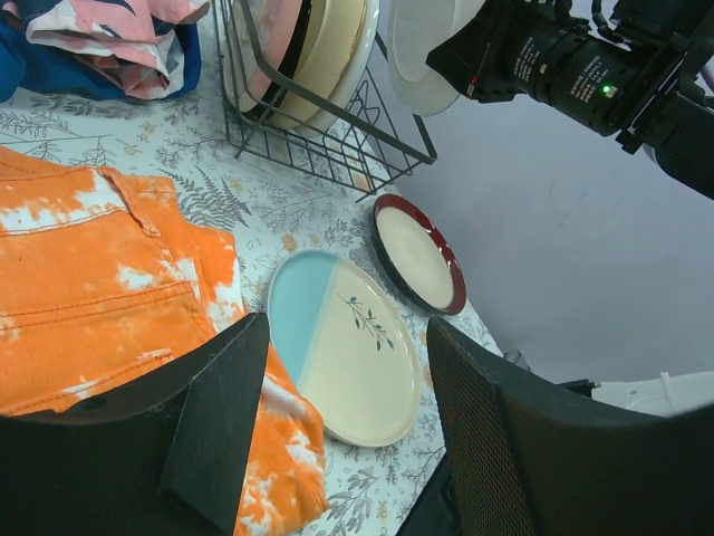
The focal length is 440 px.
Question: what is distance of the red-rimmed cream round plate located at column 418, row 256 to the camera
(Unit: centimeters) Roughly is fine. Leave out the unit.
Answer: 66

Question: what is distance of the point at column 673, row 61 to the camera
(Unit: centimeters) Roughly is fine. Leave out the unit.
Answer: 29

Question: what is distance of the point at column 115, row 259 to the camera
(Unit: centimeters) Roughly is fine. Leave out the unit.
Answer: 27

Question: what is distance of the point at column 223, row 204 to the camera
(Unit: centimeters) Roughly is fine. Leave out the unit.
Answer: 42

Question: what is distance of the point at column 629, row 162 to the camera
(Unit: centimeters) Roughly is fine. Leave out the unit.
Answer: 61

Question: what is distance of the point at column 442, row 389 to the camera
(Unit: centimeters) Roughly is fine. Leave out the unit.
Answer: 12

